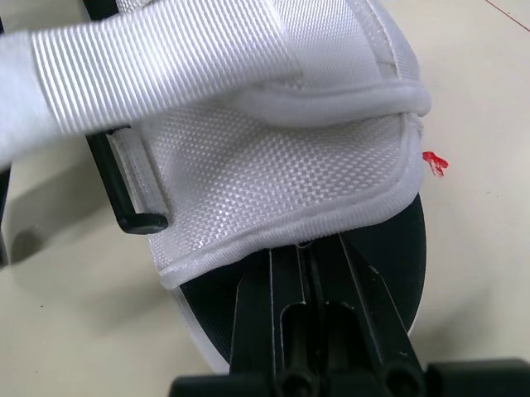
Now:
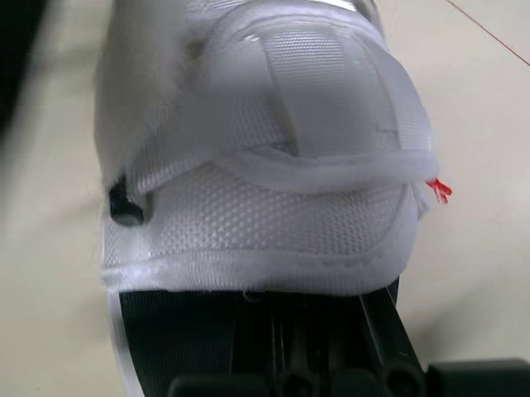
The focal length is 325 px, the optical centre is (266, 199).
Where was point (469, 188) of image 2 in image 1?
[459, 163]
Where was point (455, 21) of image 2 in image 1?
out of view
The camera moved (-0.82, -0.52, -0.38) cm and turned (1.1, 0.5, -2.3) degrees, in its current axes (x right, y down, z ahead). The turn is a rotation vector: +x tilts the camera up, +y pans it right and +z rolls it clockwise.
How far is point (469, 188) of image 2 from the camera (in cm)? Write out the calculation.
Match in image 1: (459, 163)
Lens distortion: small
Corrected for the turn = (459, 163) rotated by (-1.1, -0.5, 2.3) degrees = (456, 177)
Disparity in x = 456 − 469 = -13 px
Pixels from centre = 456 − 266 = 190 px
Depth = (focal length × move right − pixels from centre × move ahead) ÷ disparity = (325 × (-0.82) − 190 × (-0.38)) ÷ (-13) = (-266.5 − (-72.2)) ÷ (-13) = -194.3 ÷ (-13) = 14.9 cm
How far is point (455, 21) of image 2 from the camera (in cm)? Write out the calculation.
Match in image 1: out of view, so can't triangulate
Depth ≈ 22.0 cm
